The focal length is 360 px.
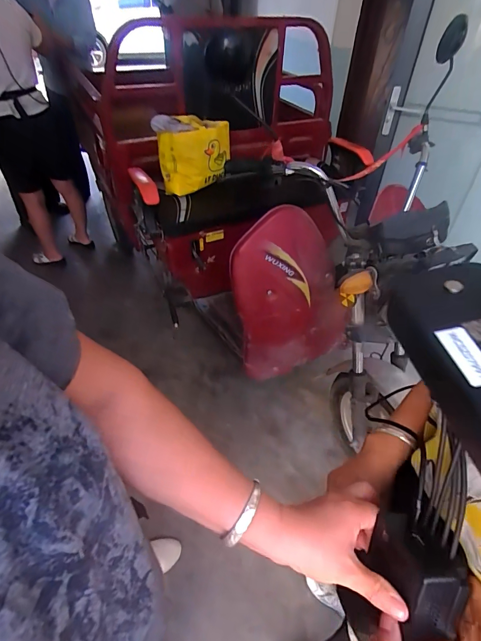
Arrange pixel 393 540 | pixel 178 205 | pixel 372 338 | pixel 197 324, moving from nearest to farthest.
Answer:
pixel 393 540
pixel 372 338
pixel 178 205
pixel 197 324

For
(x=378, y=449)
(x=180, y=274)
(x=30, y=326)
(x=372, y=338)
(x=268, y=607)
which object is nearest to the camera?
(x=30, y=326)

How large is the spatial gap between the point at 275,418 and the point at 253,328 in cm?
49.5

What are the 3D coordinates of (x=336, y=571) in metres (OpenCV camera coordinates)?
(0.084, 0.221, 0.315)

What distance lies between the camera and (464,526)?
0.31m

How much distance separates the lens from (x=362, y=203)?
58.62 inches

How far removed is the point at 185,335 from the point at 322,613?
1.22 metres

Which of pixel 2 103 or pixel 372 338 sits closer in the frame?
pixel 372 338

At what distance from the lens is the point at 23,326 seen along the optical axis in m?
0.25

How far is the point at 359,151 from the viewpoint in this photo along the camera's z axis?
145.4 cm

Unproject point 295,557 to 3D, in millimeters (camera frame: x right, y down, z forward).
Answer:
(49, 209, 314)

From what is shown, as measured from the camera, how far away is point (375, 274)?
87.6 centimetres

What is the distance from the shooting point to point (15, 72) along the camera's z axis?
5.381ft

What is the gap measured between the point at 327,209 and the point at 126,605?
55.40 inches

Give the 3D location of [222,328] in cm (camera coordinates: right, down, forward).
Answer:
(-7.3, 3.3, 142.7)

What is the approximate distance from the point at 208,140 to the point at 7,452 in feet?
4.46

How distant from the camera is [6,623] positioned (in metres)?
0.18

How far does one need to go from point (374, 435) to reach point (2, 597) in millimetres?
417

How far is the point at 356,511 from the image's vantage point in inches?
13.41

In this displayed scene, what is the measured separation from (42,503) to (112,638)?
0.411 ft

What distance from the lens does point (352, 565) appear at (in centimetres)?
31.5

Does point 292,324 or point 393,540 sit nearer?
point 393,540

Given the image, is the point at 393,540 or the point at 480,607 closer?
the point at 480,607
